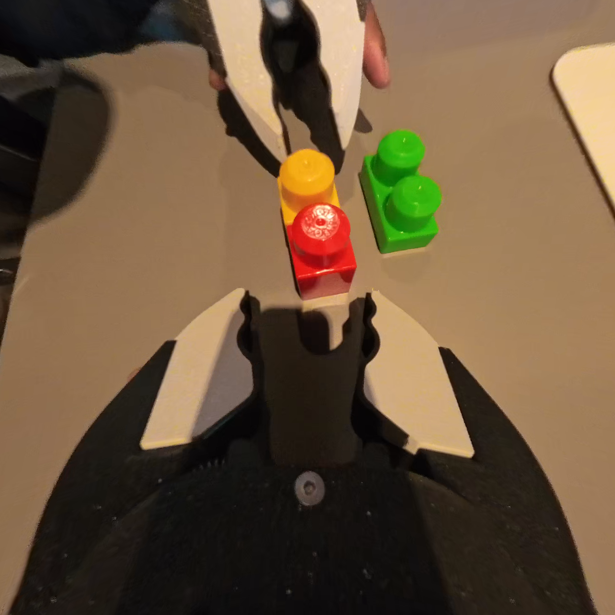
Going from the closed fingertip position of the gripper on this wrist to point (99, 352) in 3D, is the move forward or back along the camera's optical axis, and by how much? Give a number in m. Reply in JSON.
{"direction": "forward", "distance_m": 0.020}

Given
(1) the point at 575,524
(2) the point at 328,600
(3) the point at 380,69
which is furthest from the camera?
(3) the point at 380,69

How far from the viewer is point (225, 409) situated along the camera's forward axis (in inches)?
2.69

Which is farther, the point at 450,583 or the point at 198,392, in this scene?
the point at 198,392

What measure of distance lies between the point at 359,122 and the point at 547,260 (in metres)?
0.165

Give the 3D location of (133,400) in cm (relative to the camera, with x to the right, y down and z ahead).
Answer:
(-4.7, 2.5, 7.0)

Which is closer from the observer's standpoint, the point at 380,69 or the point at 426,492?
the point at 426,492

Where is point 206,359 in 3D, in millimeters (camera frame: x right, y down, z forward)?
(-33, 17, 83)

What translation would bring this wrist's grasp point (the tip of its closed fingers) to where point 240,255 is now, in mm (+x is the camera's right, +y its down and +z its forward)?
(-47, -28, 33)

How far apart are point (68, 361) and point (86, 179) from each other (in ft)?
0.460

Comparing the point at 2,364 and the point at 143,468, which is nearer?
the point at 143,468

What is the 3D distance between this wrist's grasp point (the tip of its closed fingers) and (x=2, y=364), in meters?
0.202

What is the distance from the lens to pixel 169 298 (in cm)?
17.2

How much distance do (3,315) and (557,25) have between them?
486 mm

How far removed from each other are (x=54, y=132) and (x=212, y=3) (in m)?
0.181

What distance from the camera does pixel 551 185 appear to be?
178 mm

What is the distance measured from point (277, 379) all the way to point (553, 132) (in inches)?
10.45

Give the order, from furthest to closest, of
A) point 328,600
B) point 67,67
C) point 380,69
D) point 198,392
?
point 67,67 → point 380,69 → point 198,392 → point 328,600

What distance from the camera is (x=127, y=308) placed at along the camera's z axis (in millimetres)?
171

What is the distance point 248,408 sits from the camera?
0.070m

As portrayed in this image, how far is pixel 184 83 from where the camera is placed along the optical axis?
223mm

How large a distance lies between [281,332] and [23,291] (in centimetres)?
18.3

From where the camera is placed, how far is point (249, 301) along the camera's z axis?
0.121m

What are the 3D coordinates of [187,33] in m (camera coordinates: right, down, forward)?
(-0.112, -0.255, 0.240)

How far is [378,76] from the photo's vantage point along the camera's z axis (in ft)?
0.530

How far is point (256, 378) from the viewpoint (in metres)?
0.154

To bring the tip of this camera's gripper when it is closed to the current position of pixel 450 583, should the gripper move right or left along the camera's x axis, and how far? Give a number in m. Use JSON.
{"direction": "right", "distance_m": 0.021}
